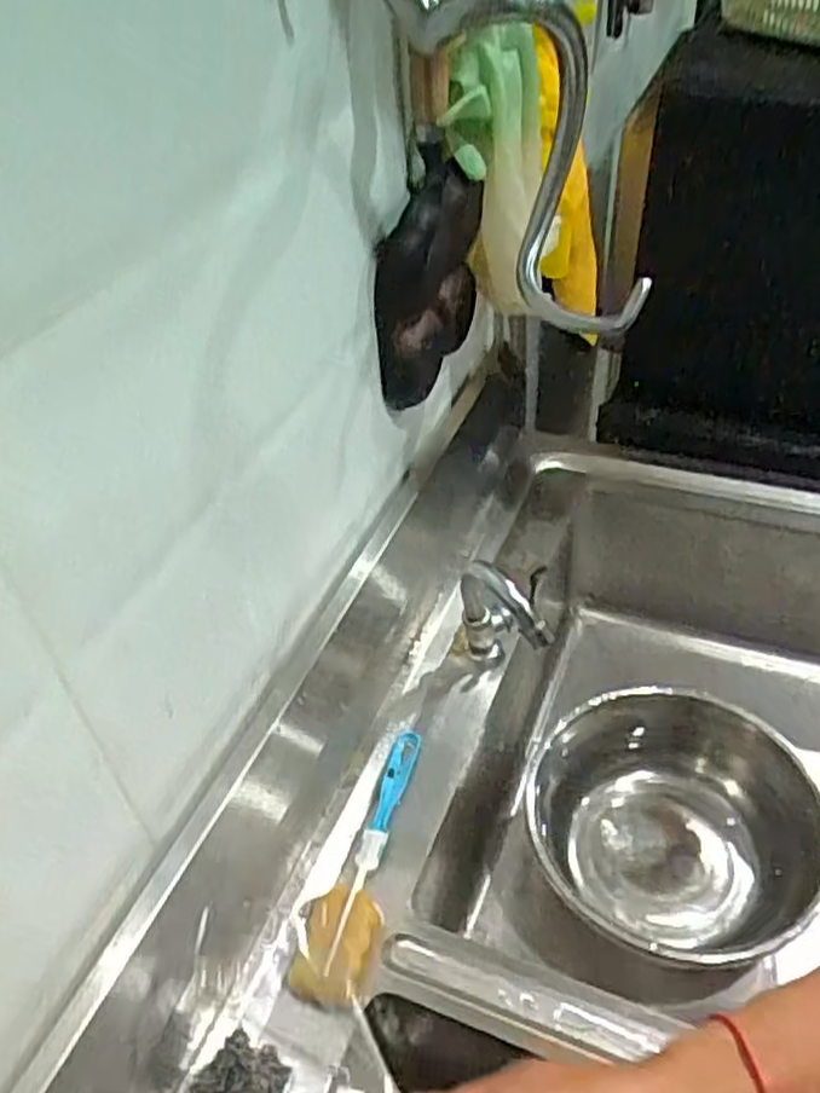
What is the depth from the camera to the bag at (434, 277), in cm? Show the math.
Edge pixels: (434, 143), (417, 406)
Actual size across the view ≈ 22.3 cm
Apparent size = sqrt((434 - 417)^2 + (406 - 143)^2) = 264 px
Focal length ≈ 840 px
Distance = focal length * actual size / apparent size = 840 * 22.3 / 264 = 71.0 cm
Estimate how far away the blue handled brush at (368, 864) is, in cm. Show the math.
Edge pixels: (413, 730), (322, 972)
Actual size across the view ≈ 19.5 cm
Apparent size = sqrt((413 - 322)^2 + (972 - 730)^2) = 259 px
Distance = focal length * actual size / apparent size = 840 * 19.5 / 259 = 63.2 cm
